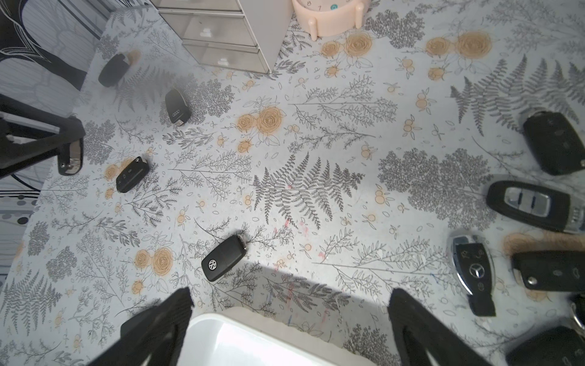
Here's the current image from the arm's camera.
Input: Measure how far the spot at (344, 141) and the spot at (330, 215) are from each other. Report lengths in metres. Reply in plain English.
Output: The straight-line distance between the spot at (344, 141) and the spot at (330, 215) is 0.098 m.
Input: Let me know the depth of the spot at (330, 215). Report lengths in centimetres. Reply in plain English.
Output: The spot at (330, 215) lies at roughly 27.1 cm from the camera.
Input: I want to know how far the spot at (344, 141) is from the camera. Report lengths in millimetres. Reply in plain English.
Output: The estimated depth of the spot at (344, 141) from the camera is 288 mm.
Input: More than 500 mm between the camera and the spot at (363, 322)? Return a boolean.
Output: false
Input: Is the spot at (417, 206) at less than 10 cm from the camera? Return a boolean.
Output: false
